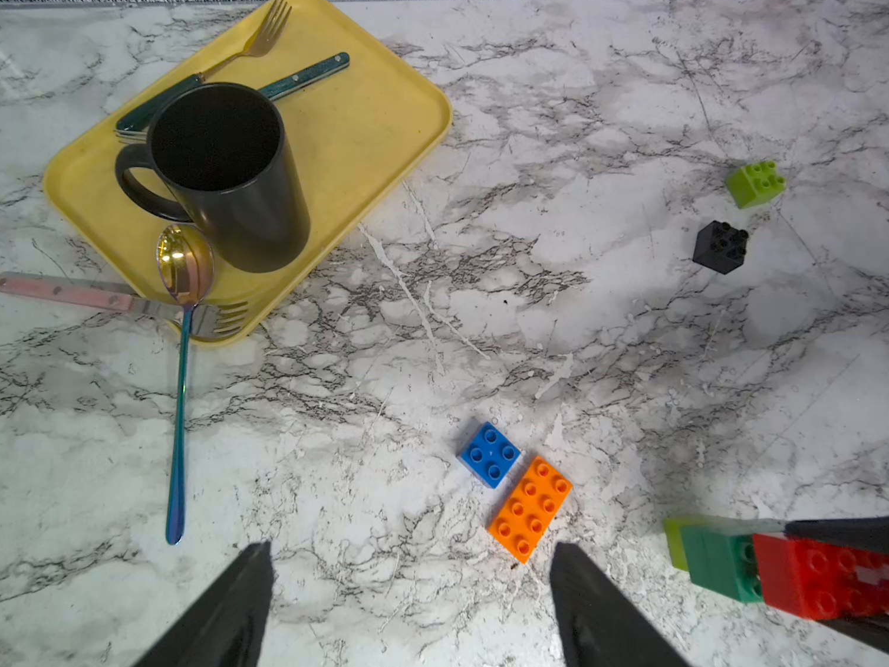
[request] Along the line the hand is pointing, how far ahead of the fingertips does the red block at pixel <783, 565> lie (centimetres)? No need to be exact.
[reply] 6 centimetres from the fingertips.
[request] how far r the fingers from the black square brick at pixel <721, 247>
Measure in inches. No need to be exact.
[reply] That's about 15 inches.
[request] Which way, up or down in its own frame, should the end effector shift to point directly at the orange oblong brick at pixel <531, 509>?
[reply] Move the gripper down.
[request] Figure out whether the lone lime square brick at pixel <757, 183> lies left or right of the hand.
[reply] Easy: right.
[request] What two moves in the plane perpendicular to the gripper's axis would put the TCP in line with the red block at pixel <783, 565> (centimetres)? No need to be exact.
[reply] The in-plane displacement from the gripper axis to the red block at pixel <783, 565> amounts to 18 centimetres to the right and 9 centimetres down.
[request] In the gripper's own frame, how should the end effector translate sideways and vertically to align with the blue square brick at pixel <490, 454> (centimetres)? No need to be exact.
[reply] It's 6 centimetres to the right and 10 centimetres down in the gripper's frame.
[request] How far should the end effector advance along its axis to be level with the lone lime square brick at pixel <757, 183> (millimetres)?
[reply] Around 311 millimetres forward.
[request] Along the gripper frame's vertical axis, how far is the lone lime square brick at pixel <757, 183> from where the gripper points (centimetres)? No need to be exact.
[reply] It's 4 centimetres up in the gripper's frame.
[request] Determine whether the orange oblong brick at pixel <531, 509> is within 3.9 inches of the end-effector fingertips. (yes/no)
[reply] No.
